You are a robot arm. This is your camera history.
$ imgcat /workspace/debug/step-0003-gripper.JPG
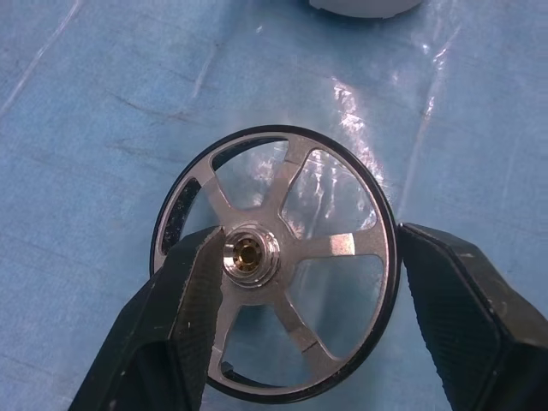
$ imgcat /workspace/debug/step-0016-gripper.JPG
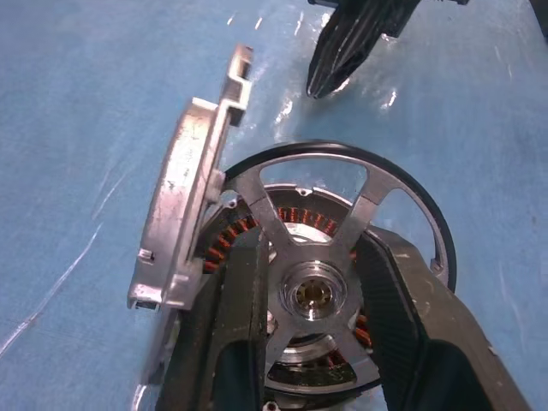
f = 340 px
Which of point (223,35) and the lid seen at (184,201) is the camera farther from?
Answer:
point (223,35)
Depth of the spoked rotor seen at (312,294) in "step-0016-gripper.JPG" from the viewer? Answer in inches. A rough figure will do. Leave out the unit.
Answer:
4
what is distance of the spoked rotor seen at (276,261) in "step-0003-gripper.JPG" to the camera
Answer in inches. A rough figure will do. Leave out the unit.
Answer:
4
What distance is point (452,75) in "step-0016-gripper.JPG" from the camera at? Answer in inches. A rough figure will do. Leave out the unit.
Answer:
10
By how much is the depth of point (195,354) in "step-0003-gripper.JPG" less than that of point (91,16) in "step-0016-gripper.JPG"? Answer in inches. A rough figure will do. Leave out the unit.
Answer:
8
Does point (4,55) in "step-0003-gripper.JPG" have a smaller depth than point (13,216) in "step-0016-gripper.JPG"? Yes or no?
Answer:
yes
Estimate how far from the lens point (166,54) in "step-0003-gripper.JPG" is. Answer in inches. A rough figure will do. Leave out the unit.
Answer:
6
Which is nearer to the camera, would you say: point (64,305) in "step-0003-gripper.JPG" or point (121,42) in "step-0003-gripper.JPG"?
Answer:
point (64,305) in "step-0003-gripper.JPG"
